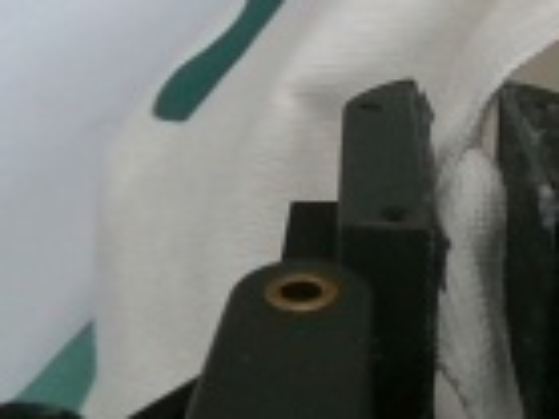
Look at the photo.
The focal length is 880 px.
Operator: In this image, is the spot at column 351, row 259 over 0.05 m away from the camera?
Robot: yes
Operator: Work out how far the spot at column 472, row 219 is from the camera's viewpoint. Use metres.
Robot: 0.099 m
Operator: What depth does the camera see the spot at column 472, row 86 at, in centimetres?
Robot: 10.8 cm
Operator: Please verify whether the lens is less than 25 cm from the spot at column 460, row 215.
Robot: yes
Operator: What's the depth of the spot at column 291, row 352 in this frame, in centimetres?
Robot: 6.9 cm
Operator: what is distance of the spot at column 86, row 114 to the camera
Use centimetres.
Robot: 28.3 cm
